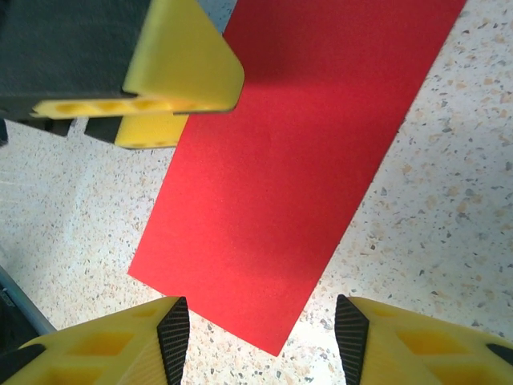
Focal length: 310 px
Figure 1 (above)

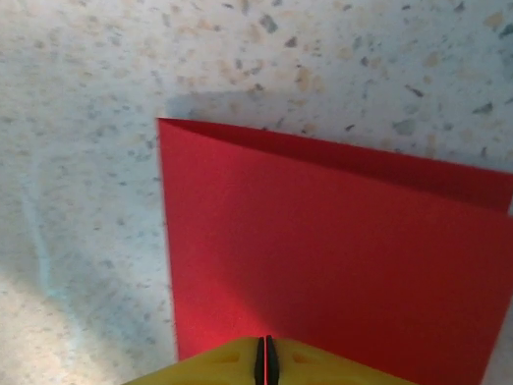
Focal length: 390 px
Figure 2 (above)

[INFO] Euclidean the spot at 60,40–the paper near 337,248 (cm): 12.9
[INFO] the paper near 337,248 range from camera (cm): 9.1
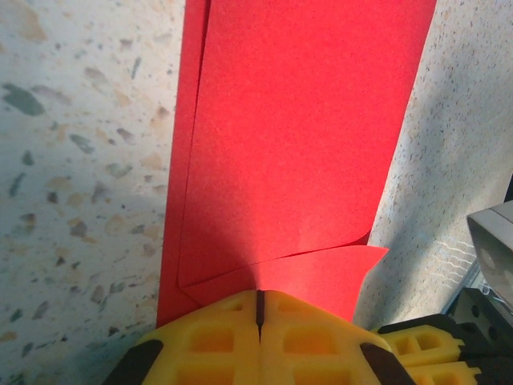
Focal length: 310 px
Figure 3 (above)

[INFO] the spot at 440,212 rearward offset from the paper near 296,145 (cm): 13.8
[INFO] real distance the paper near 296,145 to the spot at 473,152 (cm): 23.2
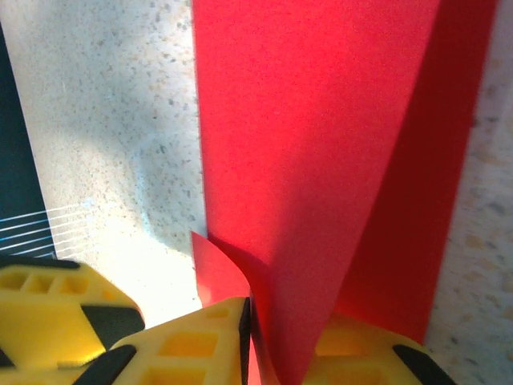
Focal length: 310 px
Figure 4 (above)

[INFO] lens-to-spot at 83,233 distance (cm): 36.1
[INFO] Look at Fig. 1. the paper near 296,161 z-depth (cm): 17.0
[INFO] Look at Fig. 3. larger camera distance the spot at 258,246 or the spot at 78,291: spot at 258,246
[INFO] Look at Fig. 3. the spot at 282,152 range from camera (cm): 8.4
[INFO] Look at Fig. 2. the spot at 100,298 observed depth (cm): 18.2
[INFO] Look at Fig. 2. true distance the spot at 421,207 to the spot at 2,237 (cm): 25.6
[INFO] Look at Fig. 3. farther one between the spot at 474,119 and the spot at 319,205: spot at 474,119
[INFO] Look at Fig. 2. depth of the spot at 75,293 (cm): 19.7
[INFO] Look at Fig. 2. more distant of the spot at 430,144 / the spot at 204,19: spot at 204,19
